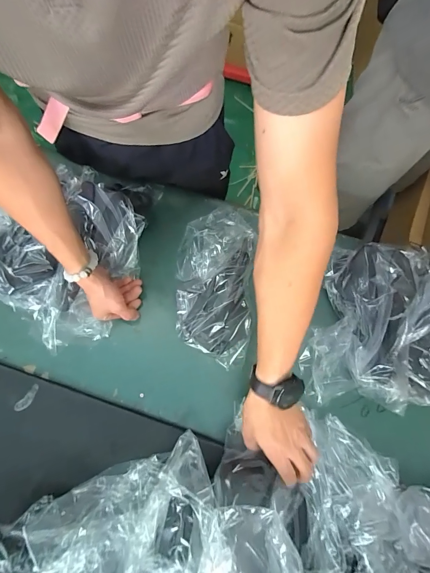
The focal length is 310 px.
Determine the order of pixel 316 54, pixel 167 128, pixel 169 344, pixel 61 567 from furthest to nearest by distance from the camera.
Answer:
1. pixel 169 344
2. pixel 167 128
3. pixel 61 567
4. pixel 316 54

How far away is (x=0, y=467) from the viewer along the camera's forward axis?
1.662 ft

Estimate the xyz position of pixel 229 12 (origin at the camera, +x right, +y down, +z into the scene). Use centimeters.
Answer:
(1.0, -19.5, 21.8)

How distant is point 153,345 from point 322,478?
13.74 inches

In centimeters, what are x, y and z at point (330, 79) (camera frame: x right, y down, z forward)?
(8.4, -15.0, 22.2)

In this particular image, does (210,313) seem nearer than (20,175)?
No

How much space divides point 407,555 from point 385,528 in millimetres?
32

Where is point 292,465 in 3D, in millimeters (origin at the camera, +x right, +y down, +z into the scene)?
(107, 245, 421)

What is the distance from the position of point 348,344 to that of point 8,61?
56.2cm

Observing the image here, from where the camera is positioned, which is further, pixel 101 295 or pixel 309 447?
pixel 101 295

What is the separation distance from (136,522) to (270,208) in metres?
0.441

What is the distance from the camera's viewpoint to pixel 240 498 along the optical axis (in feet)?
1.345

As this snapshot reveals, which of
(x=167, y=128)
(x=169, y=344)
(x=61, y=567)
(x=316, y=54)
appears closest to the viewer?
(x=316, y=54)

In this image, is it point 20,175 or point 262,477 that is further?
point 262,477

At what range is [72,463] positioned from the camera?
0.517 meters

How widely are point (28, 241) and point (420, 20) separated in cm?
73.0

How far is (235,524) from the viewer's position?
34.9 centimetres

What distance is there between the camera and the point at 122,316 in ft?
1.806

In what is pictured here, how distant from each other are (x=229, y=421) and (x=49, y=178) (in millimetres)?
464

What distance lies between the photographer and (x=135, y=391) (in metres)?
0.546

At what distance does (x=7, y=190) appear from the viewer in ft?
1.191

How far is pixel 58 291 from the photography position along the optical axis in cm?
54.5

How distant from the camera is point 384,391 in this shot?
19.52 inches
